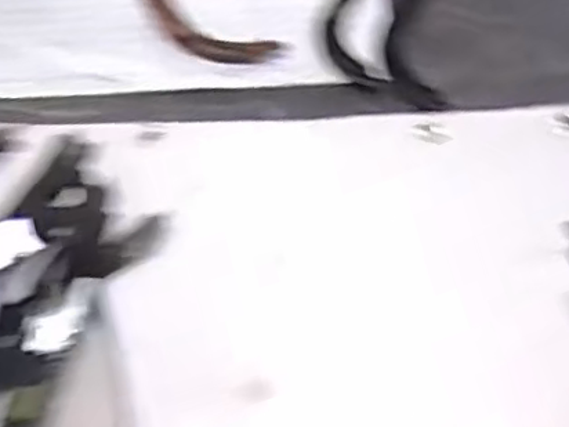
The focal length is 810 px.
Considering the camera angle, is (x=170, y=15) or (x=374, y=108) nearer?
(x=374, y=108)

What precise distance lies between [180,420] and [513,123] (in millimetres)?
245

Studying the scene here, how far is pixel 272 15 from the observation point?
533 mm

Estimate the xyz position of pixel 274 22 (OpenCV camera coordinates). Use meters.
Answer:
(-0.007, -0.124, 0.528)

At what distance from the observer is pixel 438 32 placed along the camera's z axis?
0.516 meters

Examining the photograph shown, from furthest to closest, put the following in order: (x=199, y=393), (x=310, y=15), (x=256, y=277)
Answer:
1. (x=310, y=15)
2. (x=256, y=277)
3. (x=199, y=393)

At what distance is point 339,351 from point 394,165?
116 millimetres

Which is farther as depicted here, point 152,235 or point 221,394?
point 152,235

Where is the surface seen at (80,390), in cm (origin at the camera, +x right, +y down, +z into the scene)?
(-9.0, 7.8, 36.7)

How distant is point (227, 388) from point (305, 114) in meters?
0.182

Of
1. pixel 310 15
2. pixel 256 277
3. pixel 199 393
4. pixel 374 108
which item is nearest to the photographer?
pixel 199 393

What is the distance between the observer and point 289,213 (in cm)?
43.2

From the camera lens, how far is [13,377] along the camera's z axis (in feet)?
1.218

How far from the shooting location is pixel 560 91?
18.79 inches

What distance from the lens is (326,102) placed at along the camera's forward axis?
487 mm

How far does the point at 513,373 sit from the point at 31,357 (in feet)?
0.717

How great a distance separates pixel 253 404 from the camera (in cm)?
36.9

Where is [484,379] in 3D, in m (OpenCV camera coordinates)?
(0.090, 0.075, 0.365)

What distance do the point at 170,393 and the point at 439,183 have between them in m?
0.178

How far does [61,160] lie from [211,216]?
0.096 meters

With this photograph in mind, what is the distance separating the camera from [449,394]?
1.191ft

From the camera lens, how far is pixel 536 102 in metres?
0.468

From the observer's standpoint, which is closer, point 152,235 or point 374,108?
point 152,235
